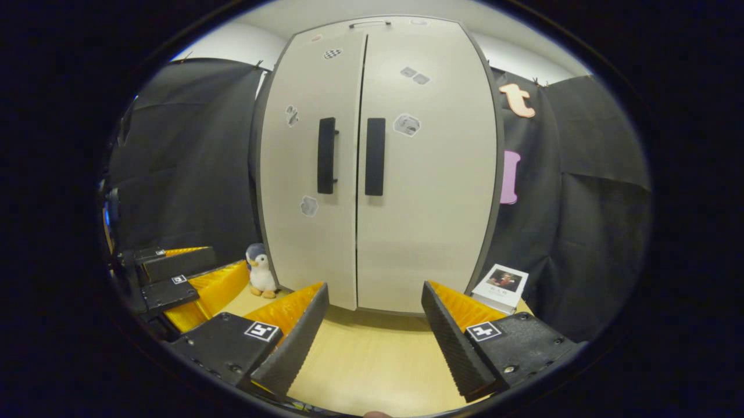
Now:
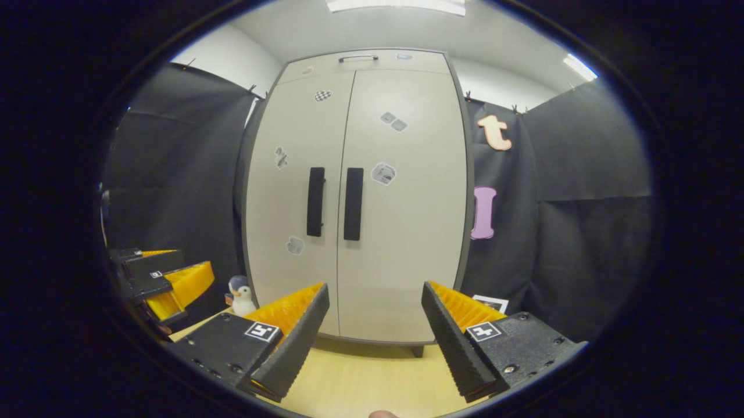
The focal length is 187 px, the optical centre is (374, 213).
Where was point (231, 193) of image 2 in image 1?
[246, 164]
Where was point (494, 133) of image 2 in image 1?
[517, 100]
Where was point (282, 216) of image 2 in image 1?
[298, 175]
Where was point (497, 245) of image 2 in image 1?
[519, 213]
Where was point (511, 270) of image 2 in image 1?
[532, 243]
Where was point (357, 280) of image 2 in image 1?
[379, 240]
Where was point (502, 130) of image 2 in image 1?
[525, 98]
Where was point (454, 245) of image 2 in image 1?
[482, 205]
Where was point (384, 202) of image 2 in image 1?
[409, 155]
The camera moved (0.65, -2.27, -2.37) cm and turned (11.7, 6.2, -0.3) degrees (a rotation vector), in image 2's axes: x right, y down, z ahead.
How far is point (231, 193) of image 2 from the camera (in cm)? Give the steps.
Match in image 1: (246, 164)
Lens distortion: too large to triangulate
Depth ≈ 77.3 cm
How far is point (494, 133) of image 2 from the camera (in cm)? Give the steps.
Match in image 1: (517, 100)
Lens distortion: too large to triangulate
Depth ≈ 75.1 cm
